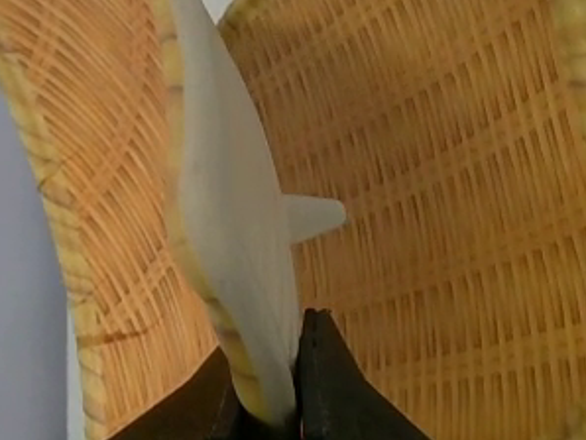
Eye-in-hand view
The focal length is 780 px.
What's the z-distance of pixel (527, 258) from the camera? 206 millimetres
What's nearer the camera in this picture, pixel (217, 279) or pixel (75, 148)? pixel (217, 279)
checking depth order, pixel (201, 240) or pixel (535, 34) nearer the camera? pixel (201, 240)
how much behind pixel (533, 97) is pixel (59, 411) 437 millimetres
